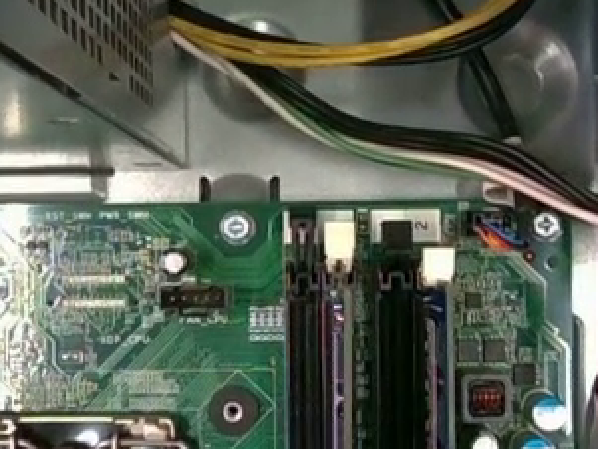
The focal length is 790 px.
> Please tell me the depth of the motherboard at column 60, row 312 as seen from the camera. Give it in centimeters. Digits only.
18.6
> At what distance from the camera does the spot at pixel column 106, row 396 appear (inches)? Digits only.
7.3
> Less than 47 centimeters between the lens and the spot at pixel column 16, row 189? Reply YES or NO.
YES
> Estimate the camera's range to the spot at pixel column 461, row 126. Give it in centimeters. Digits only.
19.5
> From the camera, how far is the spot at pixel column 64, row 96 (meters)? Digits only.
0.102
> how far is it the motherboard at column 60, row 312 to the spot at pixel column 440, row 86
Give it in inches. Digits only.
4.2
